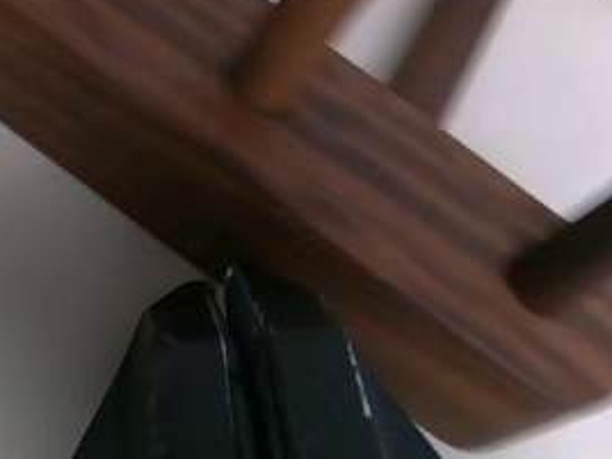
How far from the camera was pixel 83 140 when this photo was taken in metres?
0.10

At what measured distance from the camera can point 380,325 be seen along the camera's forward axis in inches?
3.90

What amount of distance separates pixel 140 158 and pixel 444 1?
0.06 metres

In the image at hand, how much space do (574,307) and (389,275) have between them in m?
0.02

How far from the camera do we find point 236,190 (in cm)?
9.3

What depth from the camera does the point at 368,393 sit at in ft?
0.24

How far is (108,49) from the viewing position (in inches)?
3.52

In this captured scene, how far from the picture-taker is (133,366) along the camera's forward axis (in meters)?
0.07

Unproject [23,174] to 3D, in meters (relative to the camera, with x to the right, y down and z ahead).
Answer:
(-0.033, -0.007, 0.103)

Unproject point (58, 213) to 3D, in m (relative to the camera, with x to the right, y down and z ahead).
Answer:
(-0.029, -0.002, 0.102)

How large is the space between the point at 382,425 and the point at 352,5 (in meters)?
0.04

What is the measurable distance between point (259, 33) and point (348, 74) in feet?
0.05

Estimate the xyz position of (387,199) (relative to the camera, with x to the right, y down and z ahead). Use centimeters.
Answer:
(0.8, -0.3, 9.7)

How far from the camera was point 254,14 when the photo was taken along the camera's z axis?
0.320 feet

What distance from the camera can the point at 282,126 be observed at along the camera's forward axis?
0.308 ft

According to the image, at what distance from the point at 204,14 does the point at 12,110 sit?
0.03 m

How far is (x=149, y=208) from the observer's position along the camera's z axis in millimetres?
102
